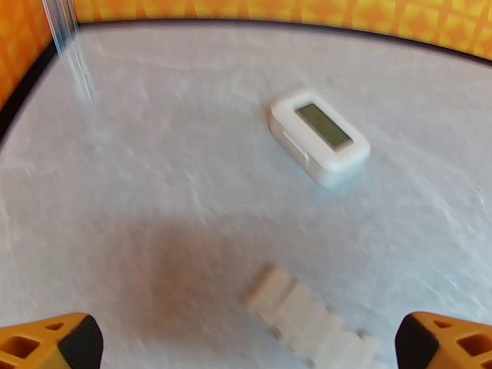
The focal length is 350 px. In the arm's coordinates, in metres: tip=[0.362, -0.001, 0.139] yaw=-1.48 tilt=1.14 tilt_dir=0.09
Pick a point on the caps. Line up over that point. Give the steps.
Caps: pixel (319, 338)
Going straight down, the gripper lands at: (224, 361)
Gap right in the picture ≈ 0.063 m
Gap up in the picture ≈ 0.012 m
Picture right, in the arm's axes = (cos(yaw), sin(yaw)) = (cos(-1.48), sin(-1.48)) = (0.091, -0.996)
Picture up, in the arm's axes = (-sin(yaw), cos(yaw)) = (0.996, 0.091)
Move = gap right * picture right + gap up * picture up = 0.063 * (0.091, -0.996) + 0.012 * (0.996, 0.091) = (0.018, -0.062) m
Goal = tip + move = (0.362, -0.001) + (0.018, -0.062) = (0.380, -0.063) m
Distance to move = sqrt(0.018^2 + (-0.062)^2) = 0.065 m
Lined up before moving (within 0.02 m)? 0.065 >= 0.02, so no
